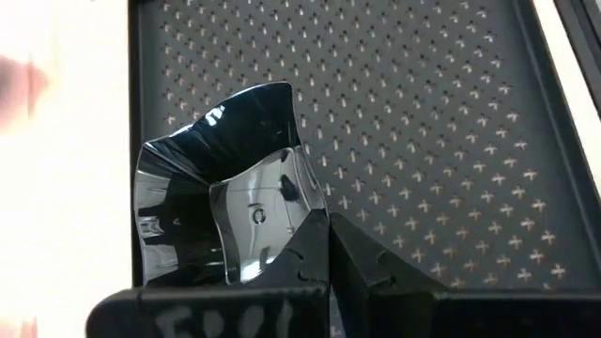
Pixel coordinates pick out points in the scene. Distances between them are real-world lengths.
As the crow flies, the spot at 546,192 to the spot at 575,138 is 1.2 in.
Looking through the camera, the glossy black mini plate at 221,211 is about 5.7 in away.
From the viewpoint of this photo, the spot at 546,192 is 6.0 in away.
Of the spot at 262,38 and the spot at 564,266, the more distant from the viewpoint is the spot at 262,38.
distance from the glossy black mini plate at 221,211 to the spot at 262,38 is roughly 4.3 in
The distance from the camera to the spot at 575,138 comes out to 6.0 in.
